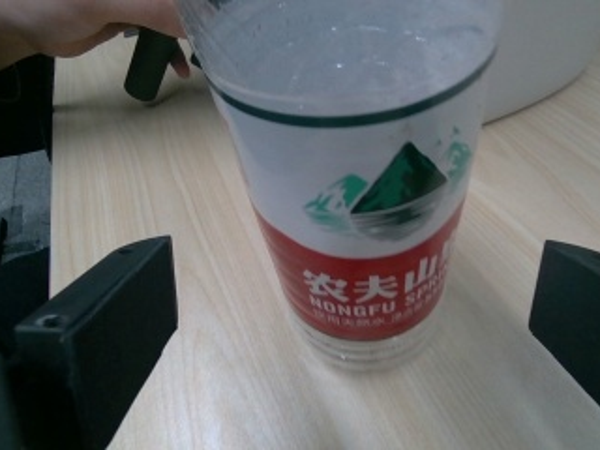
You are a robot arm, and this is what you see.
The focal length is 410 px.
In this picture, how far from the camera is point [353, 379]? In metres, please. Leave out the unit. 0.162
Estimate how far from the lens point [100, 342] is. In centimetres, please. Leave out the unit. 6.4
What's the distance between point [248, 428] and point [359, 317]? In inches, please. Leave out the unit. 2.8
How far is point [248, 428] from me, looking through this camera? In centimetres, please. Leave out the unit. 15.6
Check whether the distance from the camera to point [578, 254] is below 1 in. no
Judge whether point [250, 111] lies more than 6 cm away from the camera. yes
